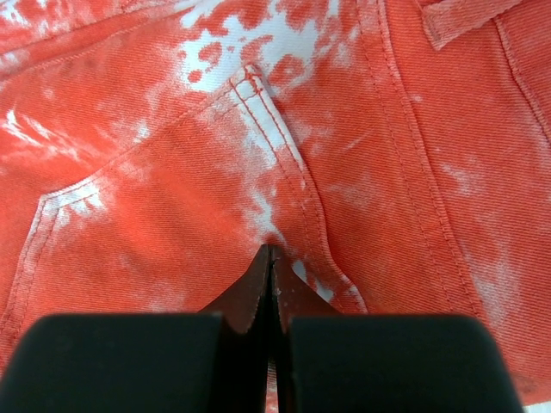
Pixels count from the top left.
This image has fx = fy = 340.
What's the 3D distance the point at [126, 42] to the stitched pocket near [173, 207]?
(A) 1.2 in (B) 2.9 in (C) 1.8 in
B
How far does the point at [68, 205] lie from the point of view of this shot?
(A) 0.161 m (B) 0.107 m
A
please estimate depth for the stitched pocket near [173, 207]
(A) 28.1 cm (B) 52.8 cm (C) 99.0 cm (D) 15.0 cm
D
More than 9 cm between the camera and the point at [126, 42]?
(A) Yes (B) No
A
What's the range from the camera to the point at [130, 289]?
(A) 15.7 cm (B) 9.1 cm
A
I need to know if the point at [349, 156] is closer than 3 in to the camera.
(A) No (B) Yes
A
